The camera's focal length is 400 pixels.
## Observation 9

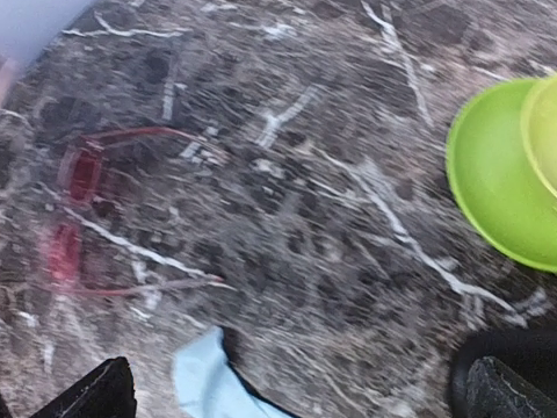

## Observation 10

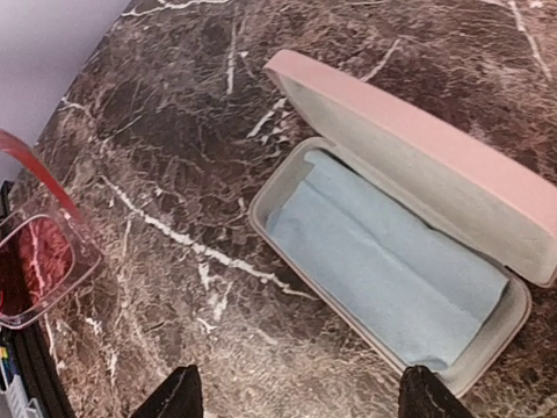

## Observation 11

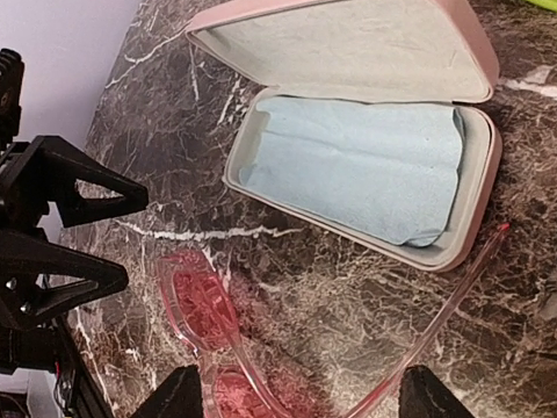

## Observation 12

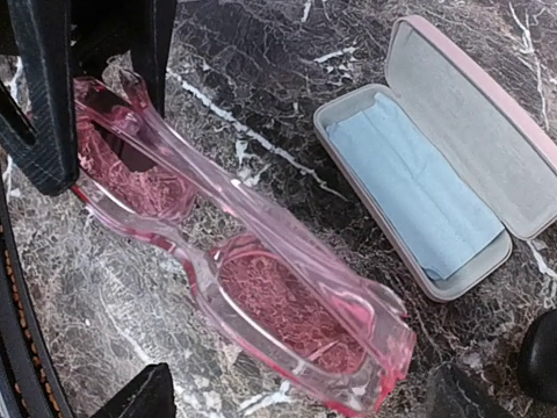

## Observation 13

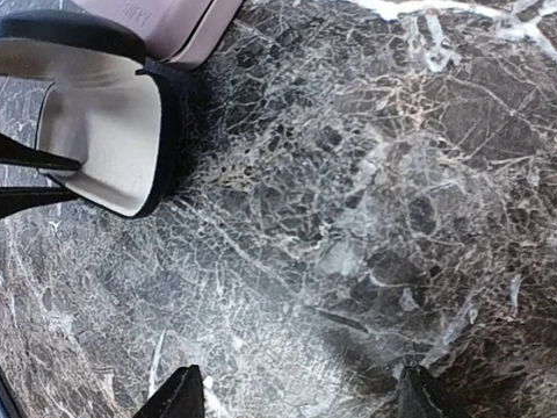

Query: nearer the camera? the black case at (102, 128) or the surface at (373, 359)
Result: The surface at (373, 359)
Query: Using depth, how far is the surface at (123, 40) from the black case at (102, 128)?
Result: Around 8.4 cm
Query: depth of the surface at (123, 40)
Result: Around 12.3 cm
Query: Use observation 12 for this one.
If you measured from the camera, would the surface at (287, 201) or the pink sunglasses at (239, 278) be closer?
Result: The pink sunglasses at (239, 278)
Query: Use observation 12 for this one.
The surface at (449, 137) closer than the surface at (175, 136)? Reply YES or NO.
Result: NO
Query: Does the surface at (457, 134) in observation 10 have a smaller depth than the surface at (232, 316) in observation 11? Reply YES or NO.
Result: YES
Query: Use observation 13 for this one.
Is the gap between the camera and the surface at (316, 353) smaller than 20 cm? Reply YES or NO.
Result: YES
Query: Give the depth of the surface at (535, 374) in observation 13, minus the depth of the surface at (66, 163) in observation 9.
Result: -30.5 cm
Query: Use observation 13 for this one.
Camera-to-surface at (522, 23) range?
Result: Around 9.3 cm
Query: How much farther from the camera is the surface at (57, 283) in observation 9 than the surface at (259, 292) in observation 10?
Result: 8.4 cm
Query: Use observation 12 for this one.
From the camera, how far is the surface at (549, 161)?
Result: Around 17.6 cm
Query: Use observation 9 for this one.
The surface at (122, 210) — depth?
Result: Around 33.7 cm
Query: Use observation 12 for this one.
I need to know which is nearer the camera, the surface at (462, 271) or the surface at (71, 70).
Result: The surface at (71, 70)
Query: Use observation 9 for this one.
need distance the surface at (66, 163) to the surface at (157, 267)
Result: Around 18.7 cm
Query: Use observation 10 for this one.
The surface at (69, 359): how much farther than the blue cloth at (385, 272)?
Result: Around 13.2 cm
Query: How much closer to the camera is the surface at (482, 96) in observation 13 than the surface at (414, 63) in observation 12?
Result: 14.6 cm
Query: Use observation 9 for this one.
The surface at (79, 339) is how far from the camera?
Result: Around 29.6 cm
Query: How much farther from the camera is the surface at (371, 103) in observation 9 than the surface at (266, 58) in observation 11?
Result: 8.0 cm
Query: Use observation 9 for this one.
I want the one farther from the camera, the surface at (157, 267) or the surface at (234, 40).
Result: The surface at (234, 40)
